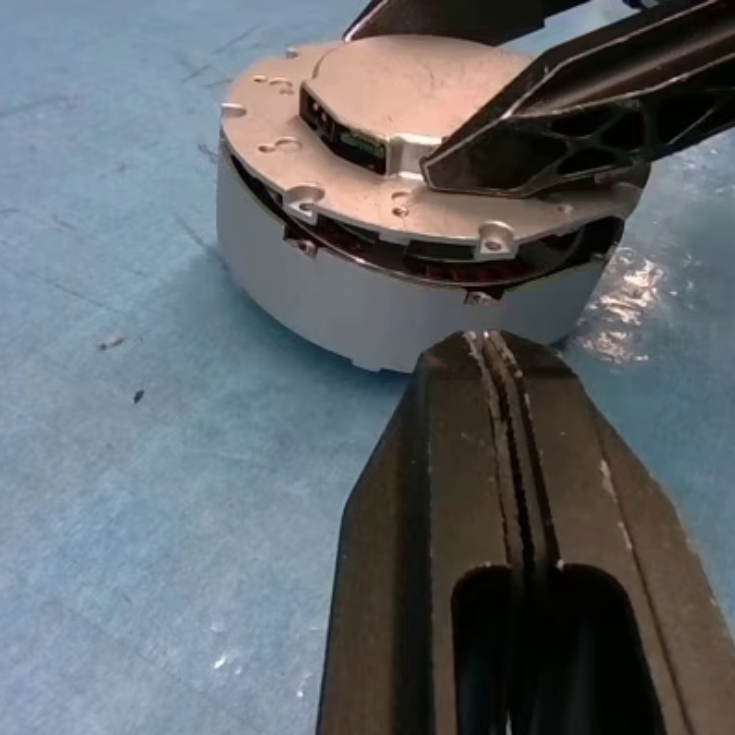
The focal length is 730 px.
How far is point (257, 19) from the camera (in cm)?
31.9
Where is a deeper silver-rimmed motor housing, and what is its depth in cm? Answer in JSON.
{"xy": [370, 263], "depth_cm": 13.3}
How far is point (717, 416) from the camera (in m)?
0.163
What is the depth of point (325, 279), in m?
0.138
